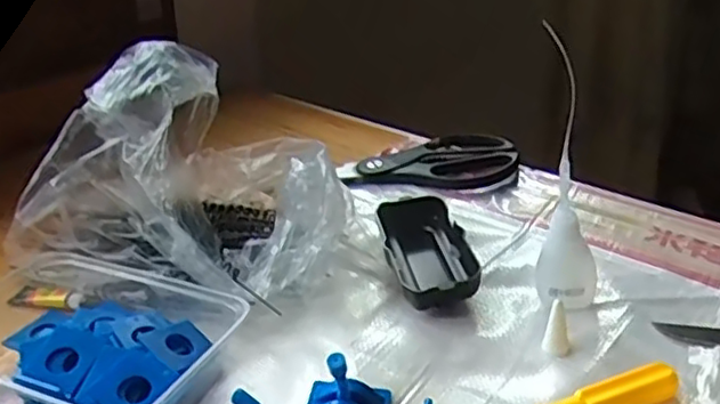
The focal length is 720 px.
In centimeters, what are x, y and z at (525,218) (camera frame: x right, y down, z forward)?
(12.4, 1.2, 54.4)

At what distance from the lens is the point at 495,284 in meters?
0.479

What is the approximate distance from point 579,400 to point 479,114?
1641mm

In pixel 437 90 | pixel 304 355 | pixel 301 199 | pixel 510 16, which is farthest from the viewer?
pixel 437 90

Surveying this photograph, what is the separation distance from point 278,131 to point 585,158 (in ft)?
4.784

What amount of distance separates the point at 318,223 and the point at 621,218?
0.753ft

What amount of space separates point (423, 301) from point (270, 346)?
3.92 inches

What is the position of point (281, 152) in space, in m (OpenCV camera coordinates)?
(-0.061, -0.038, 0.558)

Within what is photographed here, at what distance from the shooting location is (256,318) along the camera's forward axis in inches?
18.83

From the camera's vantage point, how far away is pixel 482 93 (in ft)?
6.188

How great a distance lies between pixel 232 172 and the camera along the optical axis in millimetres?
589

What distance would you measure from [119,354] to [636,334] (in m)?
0.298

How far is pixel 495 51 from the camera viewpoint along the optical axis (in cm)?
178.7

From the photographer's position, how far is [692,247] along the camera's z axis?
494 mm

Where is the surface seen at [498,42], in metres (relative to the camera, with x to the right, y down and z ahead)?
(0.339, -0.391, 1.773)

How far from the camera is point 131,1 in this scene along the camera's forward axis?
0.787 m

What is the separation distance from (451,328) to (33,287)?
30.5 centimetres

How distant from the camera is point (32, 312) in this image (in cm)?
50.3

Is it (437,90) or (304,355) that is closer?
(304,355)

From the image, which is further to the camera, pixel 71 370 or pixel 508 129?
pixel 508 129

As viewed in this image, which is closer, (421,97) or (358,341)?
(358,341)

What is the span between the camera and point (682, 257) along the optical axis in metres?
0.485

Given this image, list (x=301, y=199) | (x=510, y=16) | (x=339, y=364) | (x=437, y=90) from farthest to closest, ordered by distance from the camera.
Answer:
(x=437, y=90), (x=510, y=16), (x=301, y=199), (x=339, y=364)
